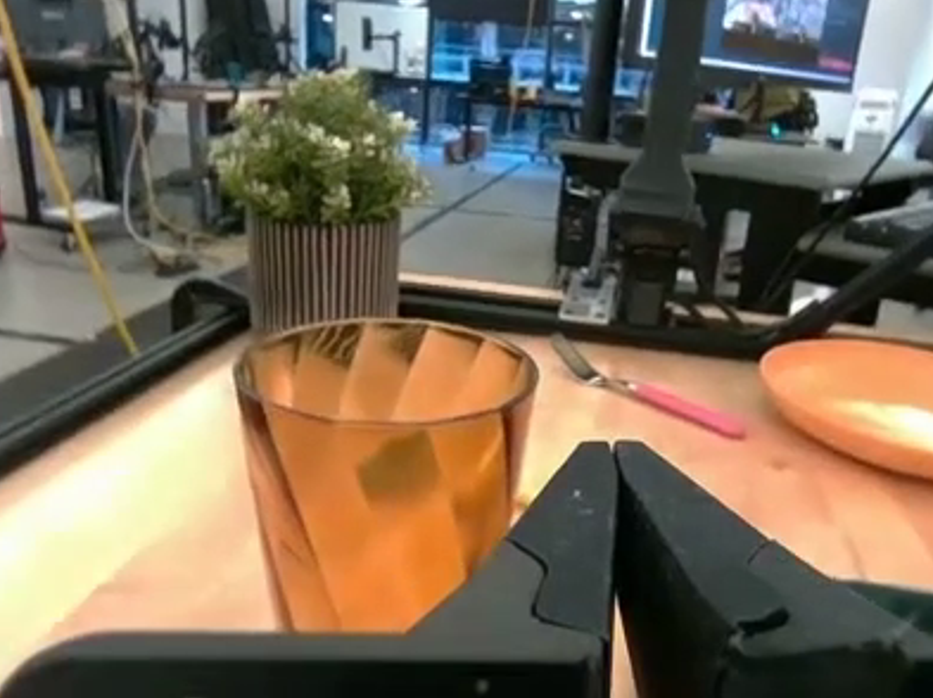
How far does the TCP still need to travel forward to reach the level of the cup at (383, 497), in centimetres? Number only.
8.0
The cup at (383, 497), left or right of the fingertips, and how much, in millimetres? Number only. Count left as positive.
50
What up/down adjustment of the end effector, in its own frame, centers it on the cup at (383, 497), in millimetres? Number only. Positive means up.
-49
